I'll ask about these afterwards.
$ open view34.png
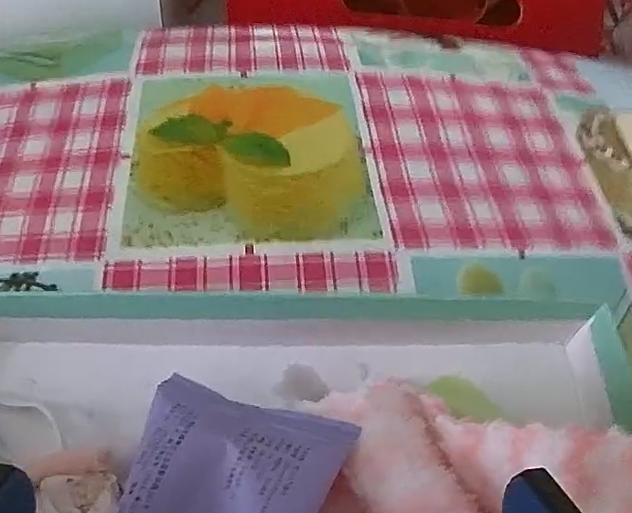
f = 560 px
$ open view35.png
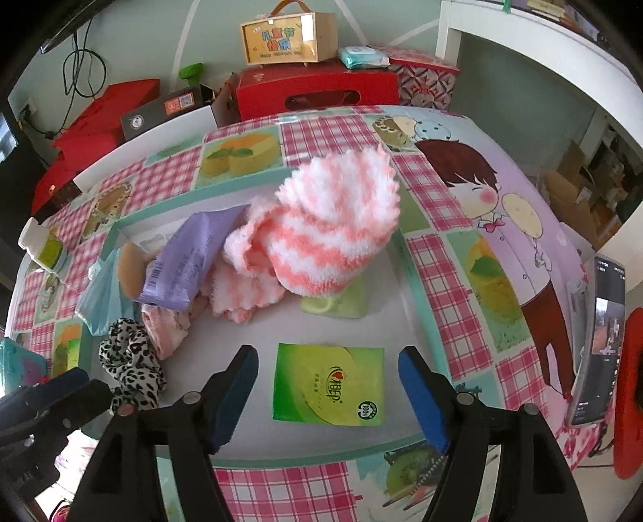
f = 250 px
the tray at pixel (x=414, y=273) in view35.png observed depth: 0.157 m
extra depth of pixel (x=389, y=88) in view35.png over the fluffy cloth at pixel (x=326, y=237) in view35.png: 0.258 m
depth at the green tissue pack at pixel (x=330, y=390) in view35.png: 0.128 m
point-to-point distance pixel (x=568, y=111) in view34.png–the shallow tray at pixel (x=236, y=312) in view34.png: 0.249 m
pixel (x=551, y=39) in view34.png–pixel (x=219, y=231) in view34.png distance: 0.365 m
